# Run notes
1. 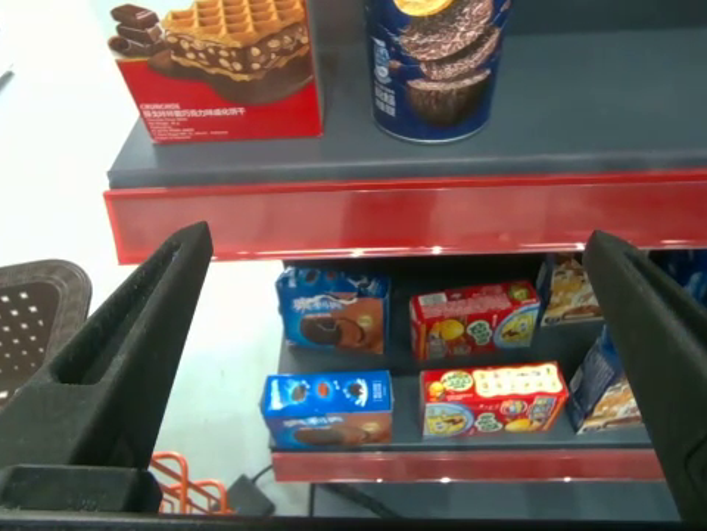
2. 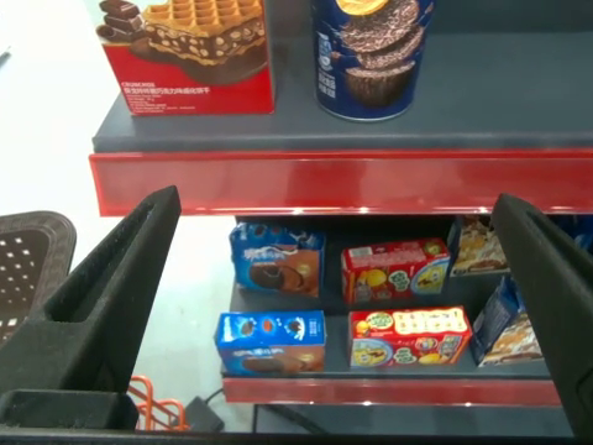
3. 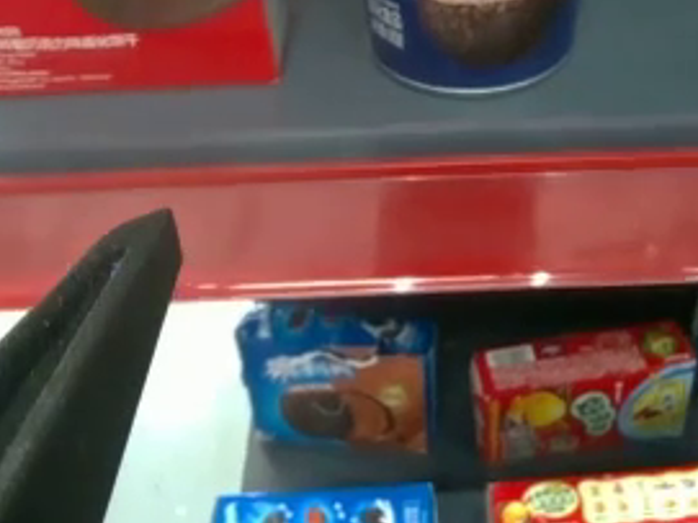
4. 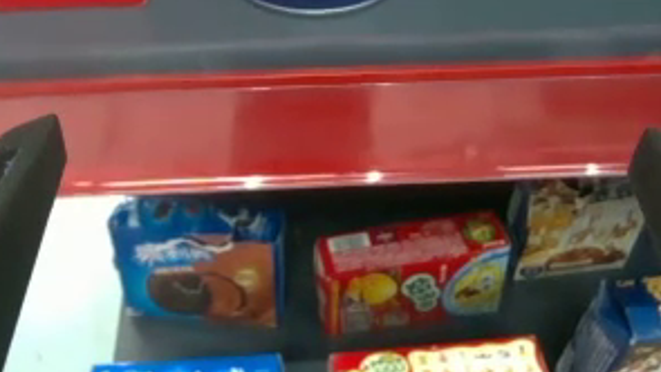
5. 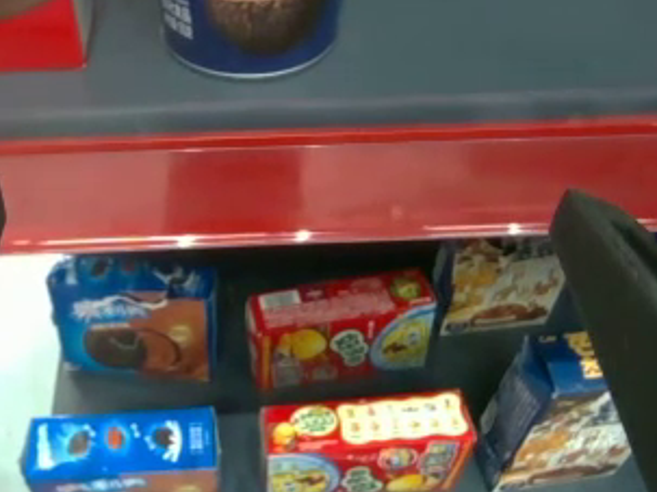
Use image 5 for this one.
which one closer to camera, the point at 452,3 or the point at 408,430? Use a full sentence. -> Checking the point at 452,3 against the point at 408,430, the one with less depth is the point at 452,3.
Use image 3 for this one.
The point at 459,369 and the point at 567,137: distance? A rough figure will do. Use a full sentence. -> distance from the point at 459,369 to the point at 567,137 is roughly 379 mm
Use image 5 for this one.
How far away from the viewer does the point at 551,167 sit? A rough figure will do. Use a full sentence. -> The point at 551,167 appears at a camera distance of 241 mm.
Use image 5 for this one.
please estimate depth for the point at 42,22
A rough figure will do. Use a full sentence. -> The camera's distance to the point at 42,22 comes out to 213 mm.
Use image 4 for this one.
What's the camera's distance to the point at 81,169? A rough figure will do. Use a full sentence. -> In camera coordinates, the point at 81,169 has a depth of 229 mm.
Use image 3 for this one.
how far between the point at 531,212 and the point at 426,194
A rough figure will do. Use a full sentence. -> Measured point to point, the point at 531,212 and the point at 426,194 are 29 mm apart.
